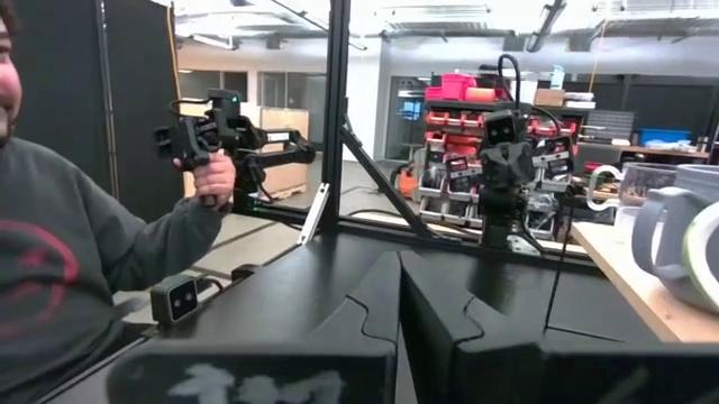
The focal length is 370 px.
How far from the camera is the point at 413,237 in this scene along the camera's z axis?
779 millimetres

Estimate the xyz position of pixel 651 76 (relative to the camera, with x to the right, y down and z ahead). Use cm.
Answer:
(282.4, -123.6, 351.0)

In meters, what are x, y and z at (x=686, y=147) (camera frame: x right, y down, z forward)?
(2.640, -0.454, 2.920)

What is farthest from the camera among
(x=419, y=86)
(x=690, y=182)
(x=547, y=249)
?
(x=419, y=86)

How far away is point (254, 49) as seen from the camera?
4757mm

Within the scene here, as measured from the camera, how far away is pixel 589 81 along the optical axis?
387.9 cm

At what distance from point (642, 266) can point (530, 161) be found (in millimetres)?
323

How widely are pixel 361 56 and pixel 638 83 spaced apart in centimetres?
304.9

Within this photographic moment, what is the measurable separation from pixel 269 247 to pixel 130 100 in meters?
1.423

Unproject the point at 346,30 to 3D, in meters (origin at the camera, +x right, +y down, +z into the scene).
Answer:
(-0.032, -0.366, 0.767)

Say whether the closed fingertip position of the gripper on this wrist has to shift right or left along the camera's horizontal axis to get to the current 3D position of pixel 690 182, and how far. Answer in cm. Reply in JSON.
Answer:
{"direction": "right", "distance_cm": 20.1}

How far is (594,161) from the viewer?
2.738m

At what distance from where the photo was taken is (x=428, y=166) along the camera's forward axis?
2494 millimetres

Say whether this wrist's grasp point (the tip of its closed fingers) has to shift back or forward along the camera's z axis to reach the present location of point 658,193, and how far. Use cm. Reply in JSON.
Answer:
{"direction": "forward", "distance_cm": 11.7}

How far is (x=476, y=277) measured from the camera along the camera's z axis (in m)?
0.625

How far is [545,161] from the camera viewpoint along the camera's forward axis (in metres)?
0.547

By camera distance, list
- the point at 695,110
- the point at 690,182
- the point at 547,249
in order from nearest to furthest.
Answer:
the point at 690,182 → the point at 547,249 → the point at 695,110

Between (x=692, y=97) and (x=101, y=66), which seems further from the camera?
(x=692, y=97)

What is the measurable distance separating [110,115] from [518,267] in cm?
235.4

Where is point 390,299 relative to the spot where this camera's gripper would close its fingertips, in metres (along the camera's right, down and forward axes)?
(-0.005, 0.001, -0.037)

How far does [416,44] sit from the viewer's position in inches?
181.21

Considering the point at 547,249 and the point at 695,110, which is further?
the point at 695,110

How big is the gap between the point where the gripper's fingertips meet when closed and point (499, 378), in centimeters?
6.8

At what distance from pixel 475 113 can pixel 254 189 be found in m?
1.760

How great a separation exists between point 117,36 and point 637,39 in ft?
15.569

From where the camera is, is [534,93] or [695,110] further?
[695,110]

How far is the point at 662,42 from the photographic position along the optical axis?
374.5 cm
